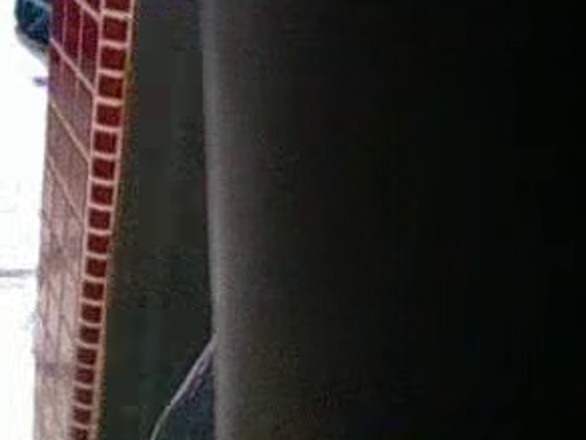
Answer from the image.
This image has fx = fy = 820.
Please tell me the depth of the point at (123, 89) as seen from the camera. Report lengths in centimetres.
47.5
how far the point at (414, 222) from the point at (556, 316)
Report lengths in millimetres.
13
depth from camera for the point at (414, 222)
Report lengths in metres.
0.060
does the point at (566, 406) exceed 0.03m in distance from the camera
Yep.
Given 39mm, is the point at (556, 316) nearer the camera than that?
Nope.
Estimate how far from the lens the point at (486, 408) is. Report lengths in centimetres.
6.4
